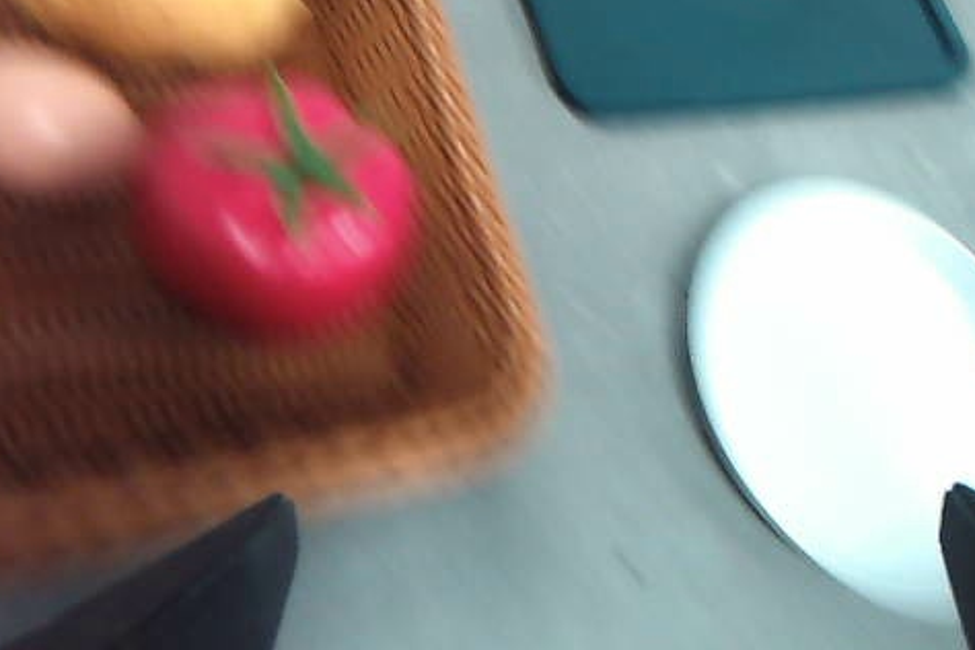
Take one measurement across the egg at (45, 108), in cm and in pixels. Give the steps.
Physical span ≈ 4.6 cm
Opposite edges: (43, 194), (47, 48)
Apparent span = √((47 − 43)² + (194 − 48)²) = 146 px
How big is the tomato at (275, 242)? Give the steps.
Physical span ≈ 8.0 cm
Opposite edges: (275, 73), (275, 334)
Apparent span = 334 − 73 = 261 px
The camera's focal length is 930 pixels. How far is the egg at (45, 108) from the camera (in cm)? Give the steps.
Depth = focal length × physical span / apparent span = 930 × 4.6 / 146 = 29.3 cm
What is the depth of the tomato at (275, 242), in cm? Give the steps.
Depth = focal length × physical span / apparent span = 930 × 8.0 / 261 = 28.5 cm
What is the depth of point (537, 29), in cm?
44.4
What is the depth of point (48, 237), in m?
0.31
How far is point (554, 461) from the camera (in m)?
0.35
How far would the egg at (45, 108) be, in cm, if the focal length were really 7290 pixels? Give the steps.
Depth = focal length × physical span / apparent span = 7290 × 4.6 / 146 = 229.7 cm
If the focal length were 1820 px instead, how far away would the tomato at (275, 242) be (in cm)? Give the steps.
Depth = focal length × physical span / apparent span = 1820 × 8.0 / 261 = 55.8 cm
